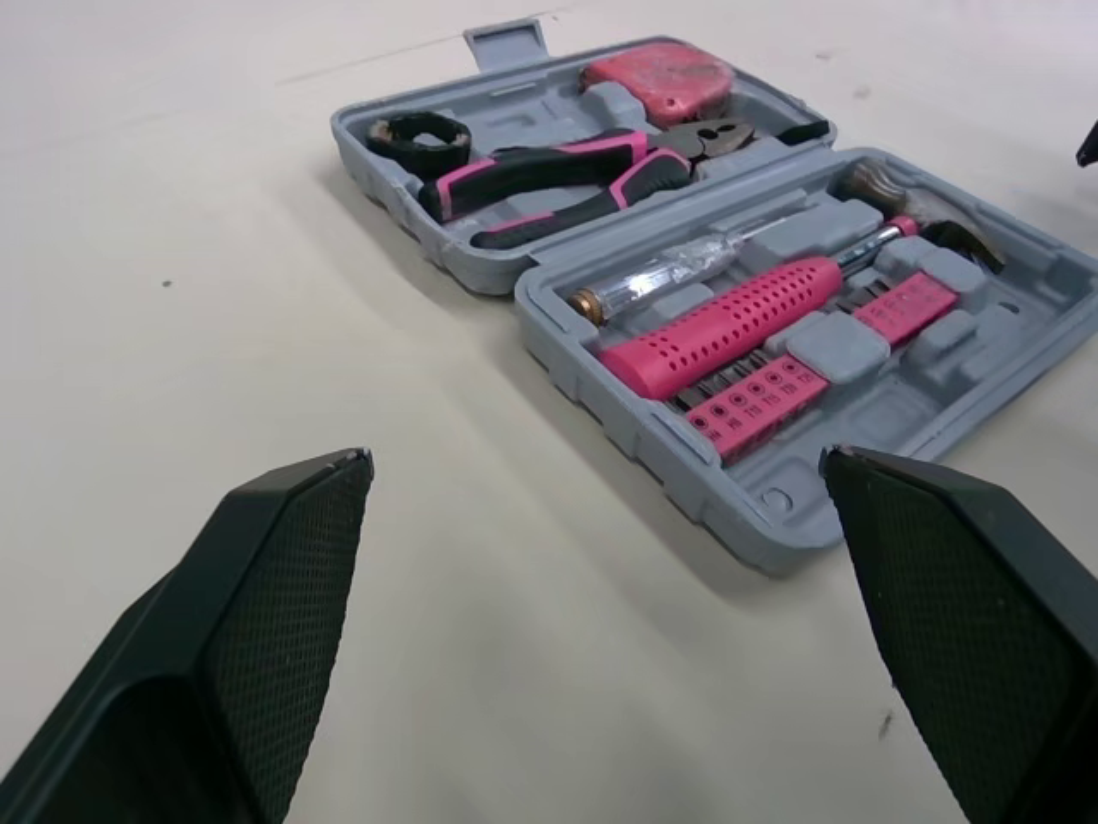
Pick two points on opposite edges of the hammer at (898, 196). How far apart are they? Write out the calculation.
True size: about 6.3 cm
Edges: (845, 171), (989, 241)
Size in the image = sqrt((989 - 845)^2 + (241 - 171)^2) = 160 px
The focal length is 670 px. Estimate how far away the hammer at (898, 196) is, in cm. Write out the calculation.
Depth = focal length * true size / size in the image = 670 * 6.3 / 160 = 26.4 cm
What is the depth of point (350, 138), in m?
0.26
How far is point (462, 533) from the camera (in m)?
0.16
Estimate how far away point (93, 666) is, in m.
0.06
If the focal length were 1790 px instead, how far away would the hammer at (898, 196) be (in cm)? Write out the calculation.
Depth = focal length * true size / size in the image = 1790 * 6.3 / 160 = 70.5 cm
